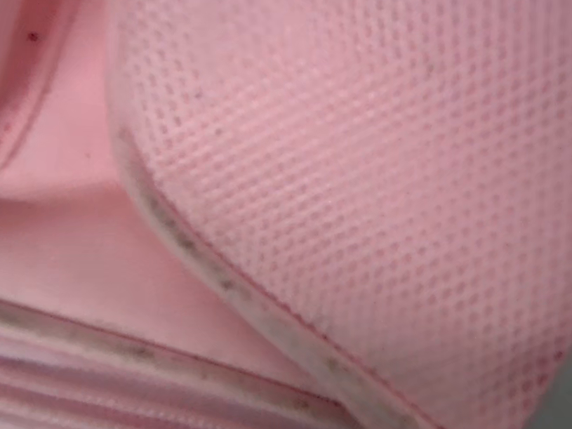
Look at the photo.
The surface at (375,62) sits 59 mm from the camera.
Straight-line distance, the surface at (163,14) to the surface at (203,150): 17 mm.
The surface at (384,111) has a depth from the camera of 60 mm.
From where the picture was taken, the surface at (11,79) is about 83 mm away.
